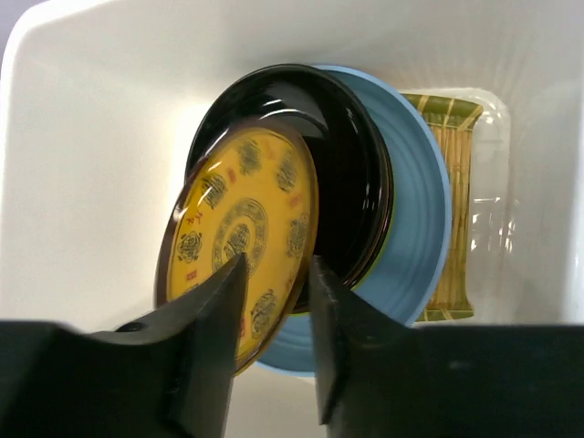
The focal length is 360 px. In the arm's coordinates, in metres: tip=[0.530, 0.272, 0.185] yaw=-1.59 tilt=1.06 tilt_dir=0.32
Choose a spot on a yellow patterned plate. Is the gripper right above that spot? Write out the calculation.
Yellow patterned plate: at (248, 200)
Spot straight below the gripper: (335, 261)
Error right in the image ≈ -0.043 m
Error up in the image ≈ 0.035 m
Image right, in the arm's axes = (cos(yaw), sin(yaw)) = (cos(-1.59), sin(-1.59)) = (-0.019, -1.000)
Image up, in the arm's axes = (-sin(yaw), cos(yaw)) = (1.000, -0.019)
Move = error right * image right + error up * image up = -0.043 * (-0.019, -1.000) + 0.035 * (1.000, -0.019) = (0.036, 0.042) m
Target = tip + move = (0.530, 0.272) + (0.036, 0.042) = (0.566, 0.314) m
Distance to move = sqrt(0.036^2 + 0.042^2) = 0.055 m
Lined up (within 0.02 m)? 0.055 >= 0.02, so no
